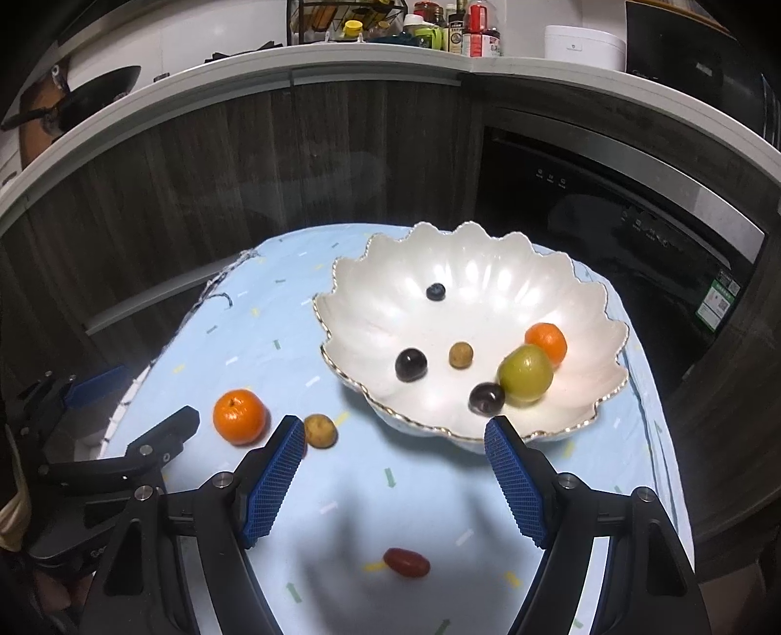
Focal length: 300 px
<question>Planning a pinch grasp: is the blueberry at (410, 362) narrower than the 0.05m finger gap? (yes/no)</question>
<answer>Yes.</answer>
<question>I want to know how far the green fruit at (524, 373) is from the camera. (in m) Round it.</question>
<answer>0.22m.</answer>
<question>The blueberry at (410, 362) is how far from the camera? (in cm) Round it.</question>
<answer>25cm.</answer>
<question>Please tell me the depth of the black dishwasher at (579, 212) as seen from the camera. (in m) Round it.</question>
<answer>0.43m.</answer>
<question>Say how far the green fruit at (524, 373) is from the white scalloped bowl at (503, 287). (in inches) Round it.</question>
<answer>6in.</answer>
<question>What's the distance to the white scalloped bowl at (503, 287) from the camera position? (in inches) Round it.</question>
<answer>13in.</answer>
